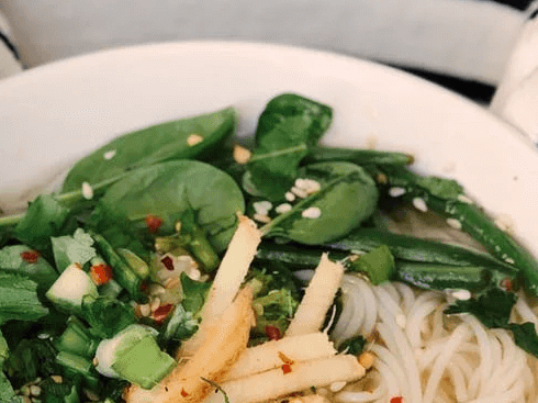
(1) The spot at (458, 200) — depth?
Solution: 37.2 cm
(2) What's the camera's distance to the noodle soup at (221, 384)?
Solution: 32.8 cm
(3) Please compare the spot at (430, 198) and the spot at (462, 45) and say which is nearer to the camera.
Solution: the spot at (430, 198)
